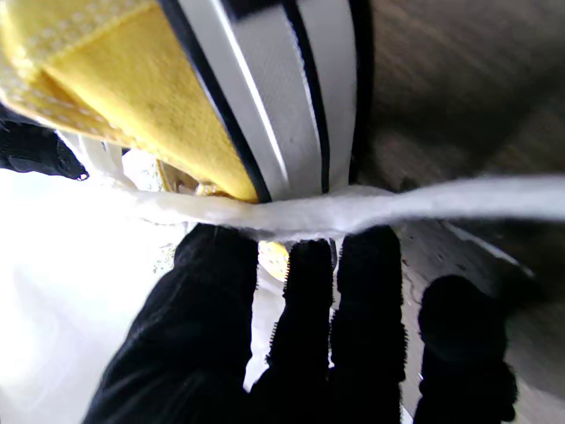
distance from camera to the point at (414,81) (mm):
62
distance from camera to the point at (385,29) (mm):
61
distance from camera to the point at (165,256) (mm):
582
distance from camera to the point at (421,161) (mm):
74
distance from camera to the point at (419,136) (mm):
70
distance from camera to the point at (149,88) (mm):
67
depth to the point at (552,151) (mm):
45
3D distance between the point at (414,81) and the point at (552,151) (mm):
27
